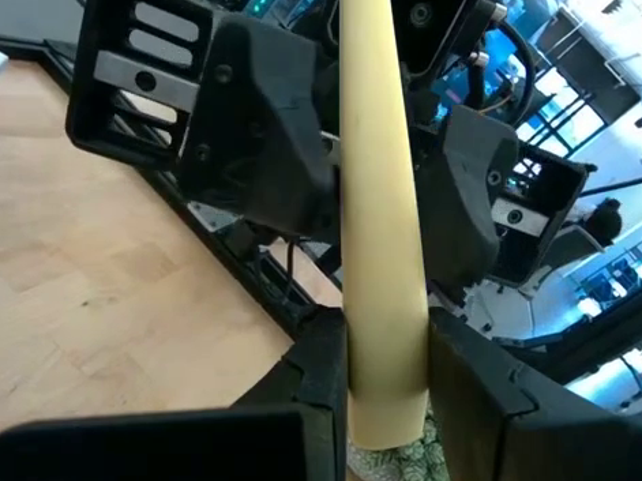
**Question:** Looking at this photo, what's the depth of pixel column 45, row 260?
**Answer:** Somewhere near 16.7 in.

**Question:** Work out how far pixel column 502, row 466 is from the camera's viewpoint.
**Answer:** Close to 2.5 in.

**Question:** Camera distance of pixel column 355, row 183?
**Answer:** I'd say 3.9 in.

